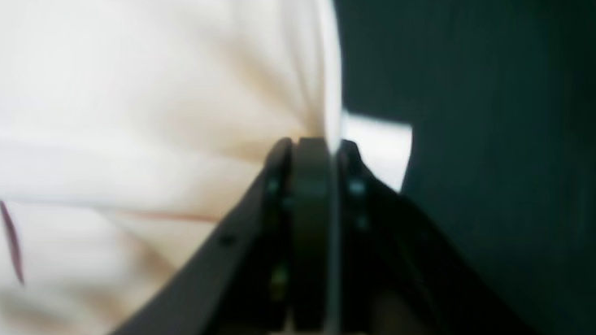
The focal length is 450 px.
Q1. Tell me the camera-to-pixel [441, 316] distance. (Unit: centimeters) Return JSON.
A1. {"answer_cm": 6}

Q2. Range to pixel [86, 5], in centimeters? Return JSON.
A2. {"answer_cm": 13}

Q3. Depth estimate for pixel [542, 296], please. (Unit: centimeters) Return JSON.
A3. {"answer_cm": 14}

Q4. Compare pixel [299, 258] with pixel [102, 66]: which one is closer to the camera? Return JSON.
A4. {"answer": "pixel [299, 258]"}

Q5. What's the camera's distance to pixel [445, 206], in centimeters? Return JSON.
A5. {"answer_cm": 14}

